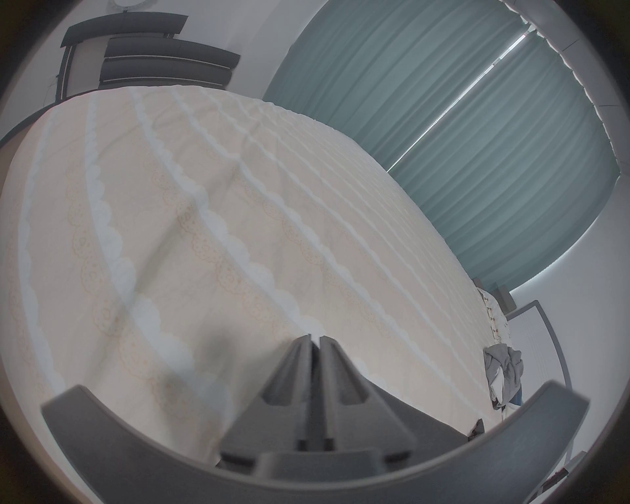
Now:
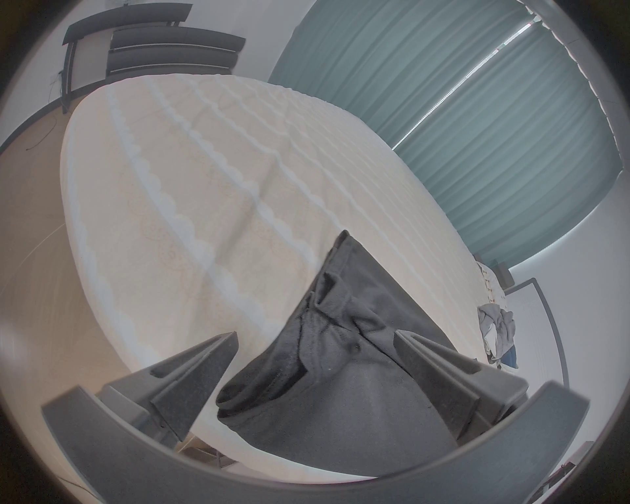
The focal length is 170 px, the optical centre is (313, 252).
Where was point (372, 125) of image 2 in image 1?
[367, 146]
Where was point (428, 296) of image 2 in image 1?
[433, 378]
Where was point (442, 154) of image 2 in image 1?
[440, 175]
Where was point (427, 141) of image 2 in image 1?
[424, 162]
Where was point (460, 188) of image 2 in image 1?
[459, 210]
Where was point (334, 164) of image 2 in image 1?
[308, 196]
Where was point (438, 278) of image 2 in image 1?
[446, 339]
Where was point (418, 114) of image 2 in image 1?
[414, 133]
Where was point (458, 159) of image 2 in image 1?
[456, 180]
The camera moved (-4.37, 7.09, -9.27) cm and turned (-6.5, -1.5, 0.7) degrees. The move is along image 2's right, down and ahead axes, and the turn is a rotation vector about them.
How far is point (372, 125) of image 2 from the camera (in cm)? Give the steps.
In image 1: (367, 146)
Lens distortion: too large to triangulate
Estimated depth ≈ 127.9 cm
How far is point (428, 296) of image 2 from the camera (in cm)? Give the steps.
In image 1: (433, 378)
Lens distortion: too large to triangulate
Estimated depth ≈ 28.0 cm
